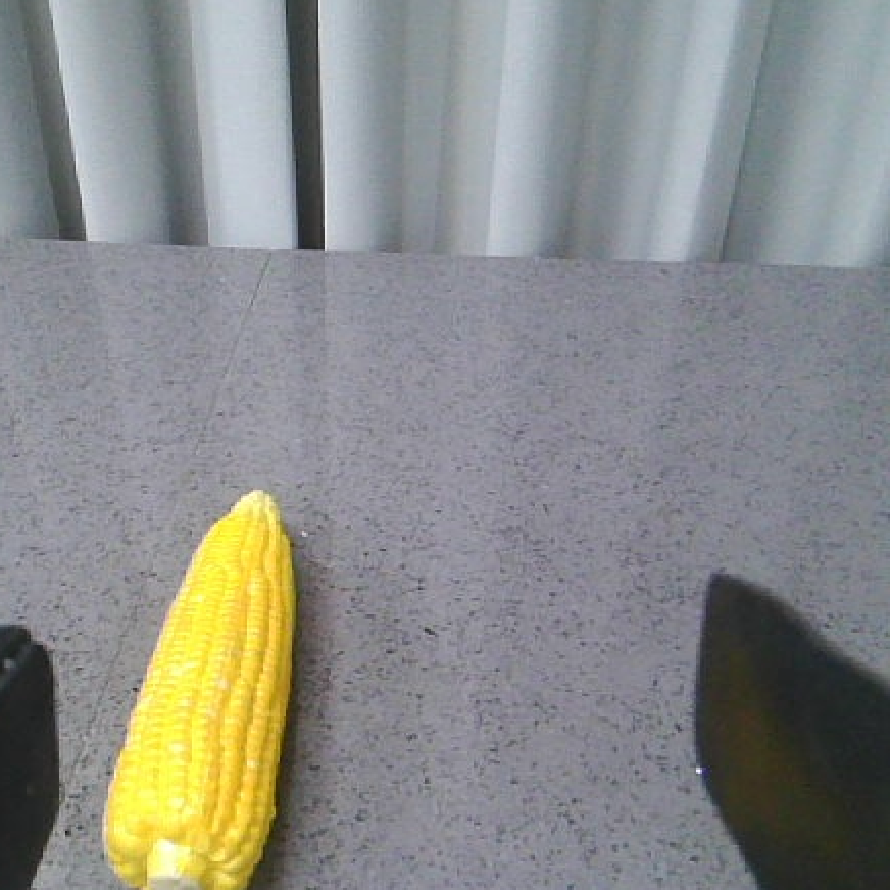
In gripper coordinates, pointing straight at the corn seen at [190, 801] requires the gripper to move down.
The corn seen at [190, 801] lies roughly 7.9 in from the fingertips.
